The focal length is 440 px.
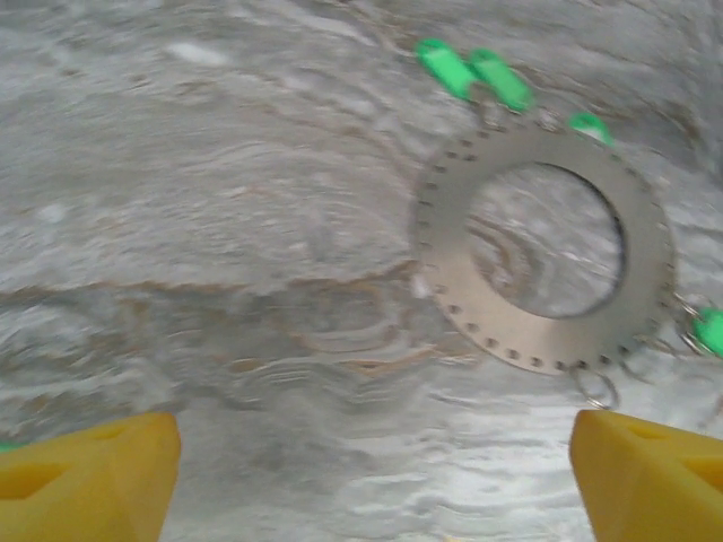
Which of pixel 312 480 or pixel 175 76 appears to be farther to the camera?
pixel 175 76

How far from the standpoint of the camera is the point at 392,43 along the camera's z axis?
0.264 metres

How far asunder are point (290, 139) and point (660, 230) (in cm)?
20.7

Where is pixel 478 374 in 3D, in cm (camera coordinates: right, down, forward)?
(5.1, 4.7, 20.1)

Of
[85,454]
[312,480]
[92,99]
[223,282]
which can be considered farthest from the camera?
[92,99]

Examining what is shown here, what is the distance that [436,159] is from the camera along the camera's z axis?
23.9cm

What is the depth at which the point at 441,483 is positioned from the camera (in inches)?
7.21

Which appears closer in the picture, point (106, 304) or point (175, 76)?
point (106, 304)

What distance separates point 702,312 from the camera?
227 mm

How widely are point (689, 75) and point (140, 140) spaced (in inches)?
13.32

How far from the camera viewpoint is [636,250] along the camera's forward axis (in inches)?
9.25

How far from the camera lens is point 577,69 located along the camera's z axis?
27.7 centimetres

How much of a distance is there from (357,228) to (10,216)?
158mm

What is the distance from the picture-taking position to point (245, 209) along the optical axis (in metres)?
0.215

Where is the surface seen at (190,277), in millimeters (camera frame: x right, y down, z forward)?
(-80, 3, 200)

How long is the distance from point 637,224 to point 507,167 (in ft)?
0.255

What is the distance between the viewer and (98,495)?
0.068 m

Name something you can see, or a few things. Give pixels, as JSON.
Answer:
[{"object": "ring", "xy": [452, 271]}]
